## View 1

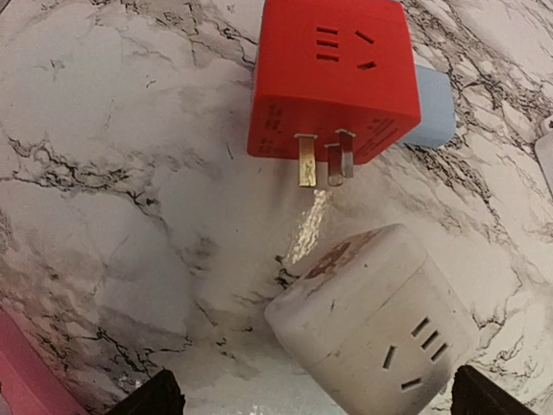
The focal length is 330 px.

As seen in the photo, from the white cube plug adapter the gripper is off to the left.
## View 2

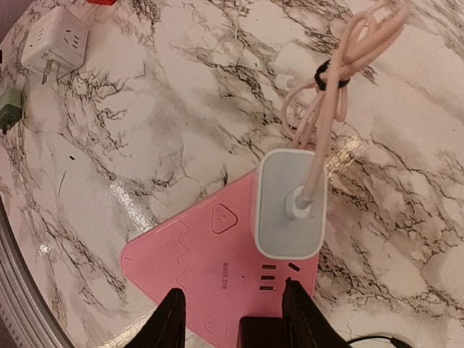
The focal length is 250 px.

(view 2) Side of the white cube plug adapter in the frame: left.
